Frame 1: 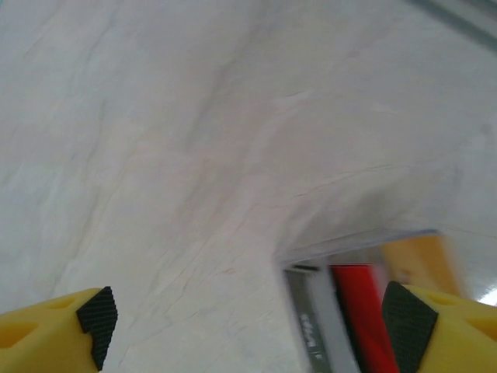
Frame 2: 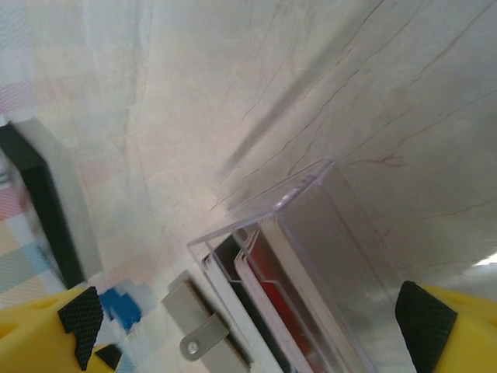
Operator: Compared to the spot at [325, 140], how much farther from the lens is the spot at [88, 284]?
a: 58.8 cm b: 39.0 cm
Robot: a
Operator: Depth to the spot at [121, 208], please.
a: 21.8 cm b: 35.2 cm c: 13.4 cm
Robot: b
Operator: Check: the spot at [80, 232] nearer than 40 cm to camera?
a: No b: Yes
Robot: a
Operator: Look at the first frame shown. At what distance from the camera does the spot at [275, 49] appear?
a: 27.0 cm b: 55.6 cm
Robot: a
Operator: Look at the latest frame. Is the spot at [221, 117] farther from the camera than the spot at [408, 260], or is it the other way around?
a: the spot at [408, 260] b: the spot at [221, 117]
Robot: b
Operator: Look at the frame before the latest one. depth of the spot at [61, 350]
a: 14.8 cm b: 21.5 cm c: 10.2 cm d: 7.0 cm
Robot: d
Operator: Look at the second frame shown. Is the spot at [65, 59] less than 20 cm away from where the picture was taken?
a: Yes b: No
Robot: b
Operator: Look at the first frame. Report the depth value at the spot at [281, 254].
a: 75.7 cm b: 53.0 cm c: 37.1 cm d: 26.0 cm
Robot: d
